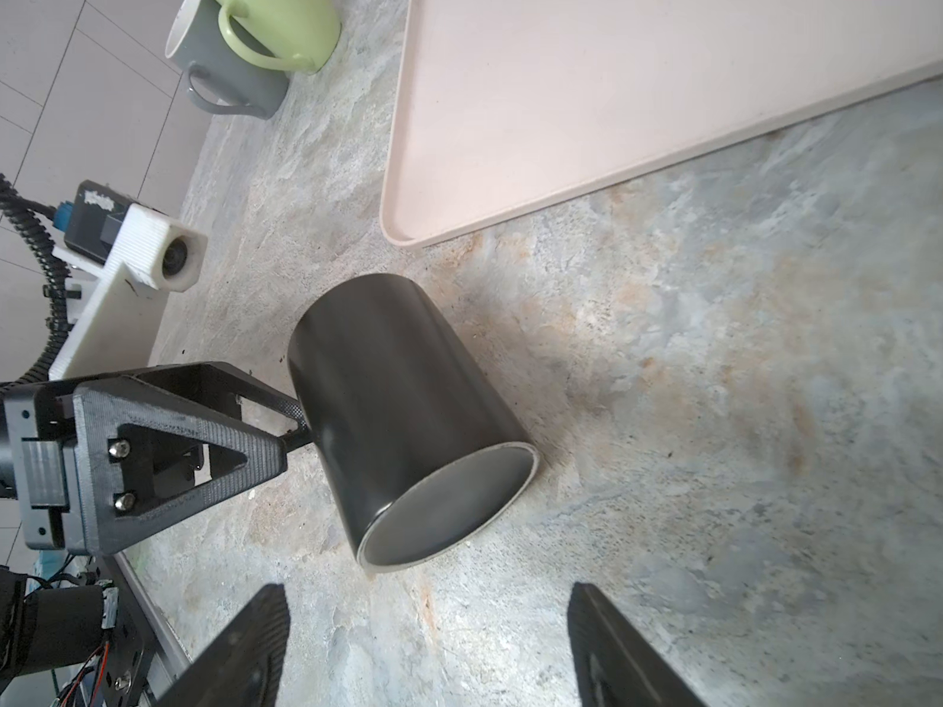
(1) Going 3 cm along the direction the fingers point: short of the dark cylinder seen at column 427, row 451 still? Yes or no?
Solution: yes
